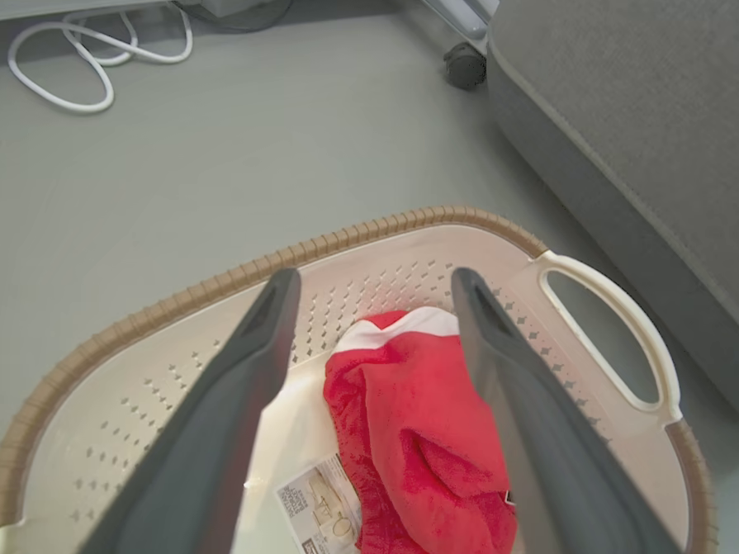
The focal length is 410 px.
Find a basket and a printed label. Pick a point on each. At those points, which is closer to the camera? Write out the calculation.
Basket: at (134, 414), depth ≈ 21.0 cm
Printed label: at (319, 504), depth ≈ 27.5 cm
Comparison: 21.0 < 27.5
Closer to the camera: basket
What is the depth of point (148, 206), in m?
0.38
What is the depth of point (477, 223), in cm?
25.3
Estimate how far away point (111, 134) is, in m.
0.41
